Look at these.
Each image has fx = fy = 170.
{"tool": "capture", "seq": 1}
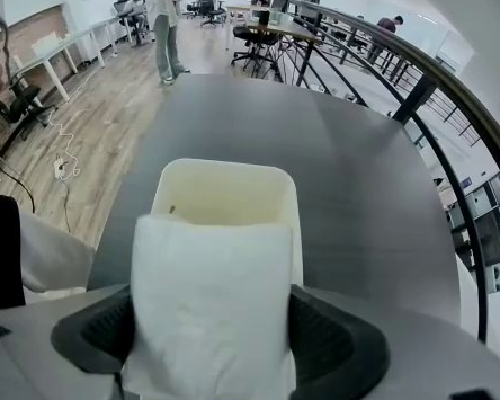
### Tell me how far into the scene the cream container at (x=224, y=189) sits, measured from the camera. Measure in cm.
18.5 centimeters

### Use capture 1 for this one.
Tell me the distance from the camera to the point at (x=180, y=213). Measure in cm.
19.9 centimeters

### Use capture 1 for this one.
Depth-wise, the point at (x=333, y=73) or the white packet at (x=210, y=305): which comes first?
The white packet at (x=210, y=305)

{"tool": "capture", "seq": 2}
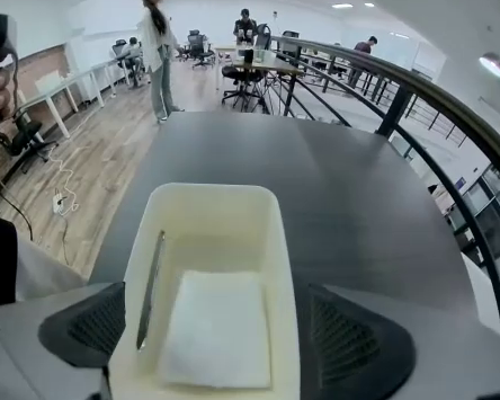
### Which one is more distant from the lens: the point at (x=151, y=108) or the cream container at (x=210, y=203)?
The point at (x=151, y=108)

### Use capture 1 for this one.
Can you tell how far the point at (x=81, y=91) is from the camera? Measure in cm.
158.6 centimeters

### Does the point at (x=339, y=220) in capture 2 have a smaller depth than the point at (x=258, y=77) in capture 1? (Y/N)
Y

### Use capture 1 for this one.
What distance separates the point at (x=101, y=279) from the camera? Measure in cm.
16.2 centimeters

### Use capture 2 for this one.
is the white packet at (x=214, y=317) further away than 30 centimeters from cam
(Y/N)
N

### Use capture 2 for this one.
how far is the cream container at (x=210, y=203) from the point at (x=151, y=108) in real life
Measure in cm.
304.4 centimeters

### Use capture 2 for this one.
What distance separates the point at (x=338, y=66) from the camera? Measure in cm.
333.4 centimeters

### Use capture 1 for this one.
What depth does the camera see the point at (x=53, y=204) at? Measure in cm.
86.0 centimeters

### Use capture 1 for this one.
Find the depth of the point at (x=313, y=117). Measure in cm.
41.5 centimeters

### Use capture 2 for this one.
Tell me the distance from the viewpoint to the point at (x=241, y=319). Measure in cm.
18.1 centimeters

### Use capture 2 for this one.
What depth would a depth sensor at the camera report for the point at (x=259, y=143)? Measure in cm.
42.2 centimeters

